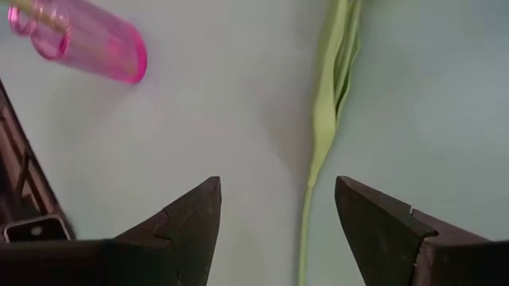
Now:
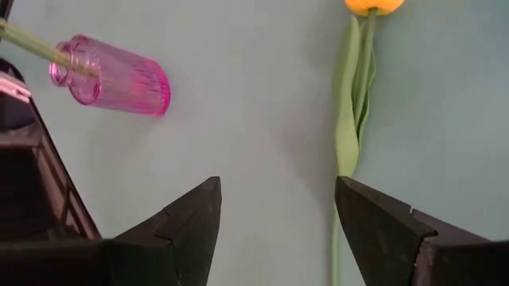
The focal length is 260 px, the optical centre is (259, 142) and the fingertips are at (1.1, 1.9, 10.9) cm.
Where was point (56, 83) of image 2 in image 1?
[16, 31]
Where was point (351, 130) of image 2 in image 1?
[330, 106]
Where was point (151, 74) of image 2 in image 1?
[125, 35]
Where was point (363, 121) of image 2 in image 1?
[343, 100]
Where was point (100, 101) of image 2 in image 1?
[67, 58]
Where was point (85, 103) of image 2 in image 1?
[49, 58]
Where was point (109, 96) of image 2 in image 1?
[77, 54]
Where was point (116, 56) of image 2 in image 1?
[87, 12]
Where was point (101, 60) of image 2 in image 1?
[70, 14]
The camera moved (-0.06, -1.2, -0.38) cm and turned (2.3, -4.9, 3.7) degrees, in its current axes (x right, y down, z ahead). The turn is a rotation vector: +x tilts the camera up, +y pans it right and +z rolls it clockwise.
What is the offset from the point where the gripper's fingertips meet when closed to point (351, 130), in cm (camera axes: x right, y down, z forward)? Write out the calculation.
Same point in image 1: (330, 106)
Lens distortion: small
With the camera's turn undone = (330, 106) rotated by (-2.3, 4.9, -3.7) degrees = (352, 110)
Shift in y = 110 - 130 = -20 px
Pixels from centre = 110 - 142 = -32 px
Depth = (focal length × move down - pixels from centre × move ahead) / shift = (260 × (-1.2) - (-32) × (-0.38)) / (-20) = (-312 - 12.16) / (-20) = -324.16 / (-20) = 16.2 cm
Right of the camera = (x - centre x) × depth / focal length = (351 - 259) × 16.2 / 260 = 5.7 cm
Down from the camera = (y - centre y) × depth / focal length = (130 - 142) × 16.2 / 260 = -0.7 cm
From the fingertips = (right, down, depth) - fingertips = (5.7, -0.7, 16.2) - (1.1, 1.9, 10.9) = (4.6, -2.6, 5.3) cm
Would closing now pinch that exact spot? no
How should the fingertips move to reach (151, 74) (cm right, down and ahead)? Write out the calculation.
Same point in image 1: (125, 35)
Lens distortion: small
With the camera's turn undone = (125, 35) rotated by (-2.3, 4.9, -3.7) degrees = (148, 59)
Shift in y = 59 - 74 = -15 px
Pixels from centre = 59 - 142 = -83 px
Depth = (focal length × move down - pixels from centre × move ahead) / shift = (260 × (-1.2) - (-83) × (-0.38)) / (-15) = (-312 - 31.54) / (-15) = -343.54 / (-15) = 22.9 cm
Right of the camera = (x - centre x) × depth / focal length = (151 - 259) × 22.9 / 260 = -9.5 cm
Down from the camera = (y - centre y) × depth / focal length = (74 - 142) × 22.9 / 260 = -6.0 cm
From the fingertips = (right, down, depth) - fingertips = (-9.5, -6.0, 22.9) - (1.1, 1.9, 10.9) = (-10.6, -7.9, 12.0) cm
Would closing now pinch that exact spot? no
